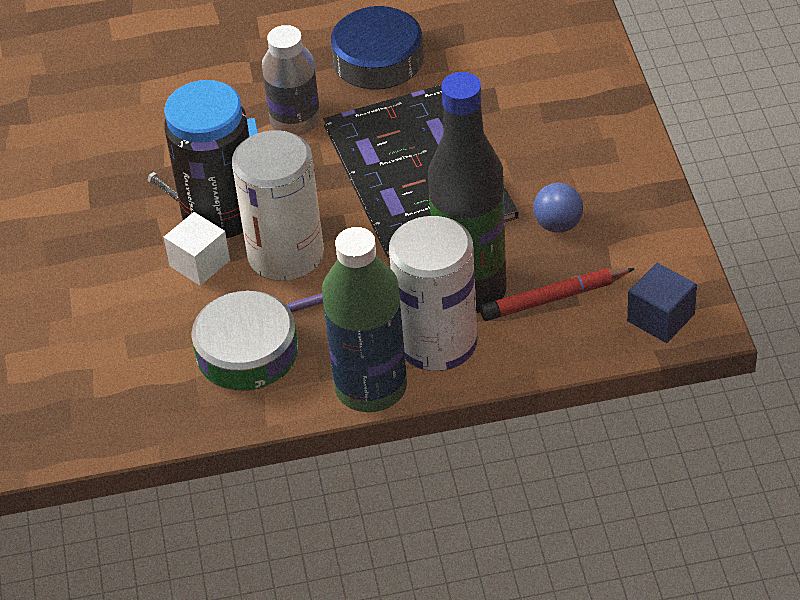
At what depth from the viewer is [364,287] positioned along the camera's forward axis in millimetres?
1568

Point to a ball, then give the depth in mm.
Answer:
(558, 207), 1752 mm

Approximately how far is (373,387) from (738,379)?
109.2 cm

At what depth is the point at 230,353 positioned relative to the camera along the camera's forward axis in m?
1.668

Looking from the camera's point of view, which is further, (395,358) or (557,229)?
(557,229)

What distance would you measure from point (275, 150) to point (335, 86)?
0.796ft

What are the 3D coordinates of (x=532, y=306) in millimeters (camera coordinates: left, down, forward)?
(-110, 5, 1721)

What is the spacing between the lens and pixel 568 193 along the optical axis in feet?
5.763

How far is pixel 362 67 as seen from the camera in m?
1.893

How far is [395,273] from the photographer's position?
5.311 feet

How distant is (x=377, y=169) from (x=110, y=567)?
33.97 inches

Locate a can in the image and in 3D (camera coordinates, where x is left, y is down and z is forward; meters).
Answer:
(278, 205), at (0.099, -0.077, 1.690)

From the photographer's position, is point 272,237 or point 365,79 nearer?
point 272,237

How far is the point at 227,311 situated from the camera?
5.572 feet

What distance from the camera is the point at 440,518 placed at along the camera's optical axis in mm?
2519

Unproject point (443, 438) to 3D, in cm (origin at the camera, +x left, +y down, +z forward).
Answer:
(-5.5, 17.4, 260.0)

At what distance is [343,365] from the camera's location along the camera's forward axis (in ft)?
5.345

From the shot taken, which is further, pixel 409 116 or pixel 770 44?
pixel 770 44

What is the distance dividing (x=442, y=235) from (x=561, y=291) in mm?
149
